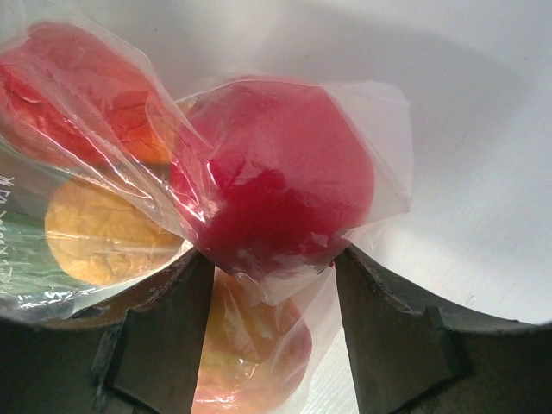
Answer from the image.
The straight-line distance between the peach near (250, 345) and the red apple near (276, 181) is 7 centimeters.
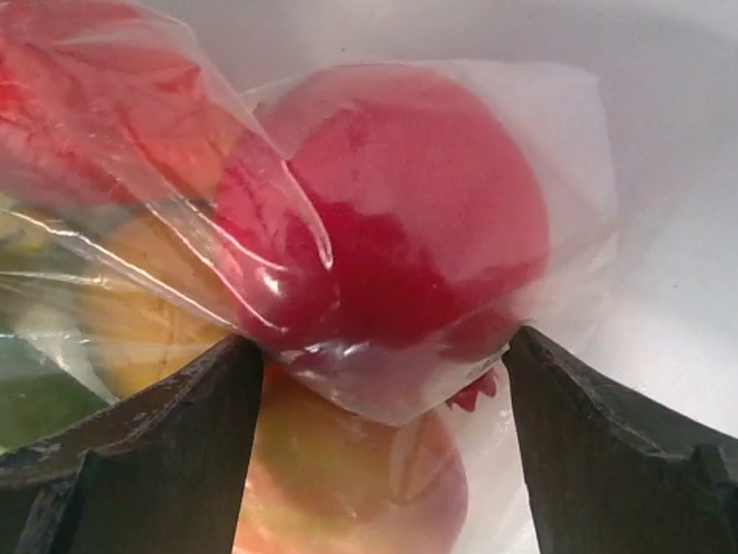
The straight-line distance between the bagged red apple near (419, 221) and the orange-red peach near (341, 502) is 7 centimeters.
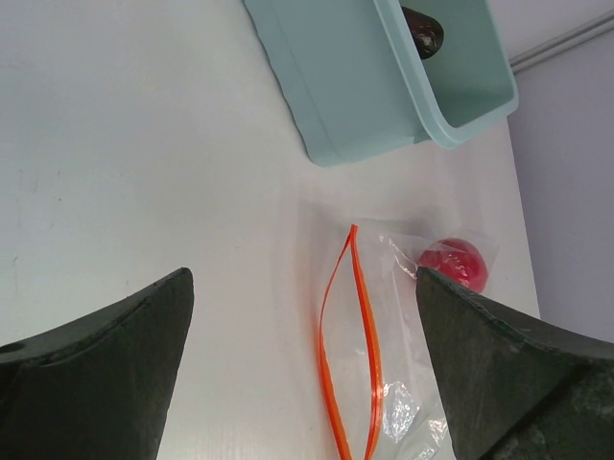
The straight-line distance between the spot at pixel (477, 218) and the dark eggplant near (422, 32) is 33 centimeters.
